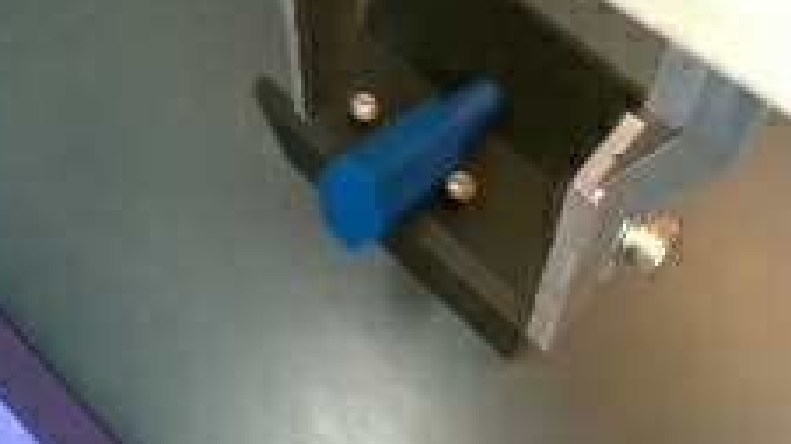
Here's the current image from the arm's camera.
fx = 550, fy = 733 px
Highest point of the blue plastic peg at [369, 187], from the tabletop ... 87 millimeters.
